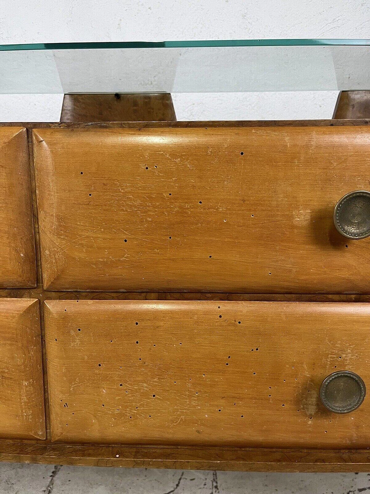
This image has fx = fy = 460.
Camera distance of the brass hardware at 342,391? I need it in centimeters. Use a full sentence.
From the lens, the brass hardware at 342,391 is about 49.8 centimeters away.
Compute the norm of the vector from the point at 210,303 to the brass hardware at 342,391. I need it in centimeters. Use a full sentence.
Measured point to point, the point at 210,303 and the brass hardware at 342,391 are 17.0 centimeters apart.
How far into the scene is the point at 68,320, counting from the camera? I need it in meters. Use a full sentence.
From the lens, the point at 68,320 is about 0.523 meters away.
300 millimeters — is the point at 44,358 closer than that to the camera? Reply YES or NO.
NO
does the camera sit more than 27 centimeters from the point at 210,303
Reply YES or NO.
YES
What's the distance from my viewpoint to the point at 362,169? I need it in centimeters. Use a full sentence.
Relative to the camera, the point at 362,169 sits at a depth of 49.1 centimeters.
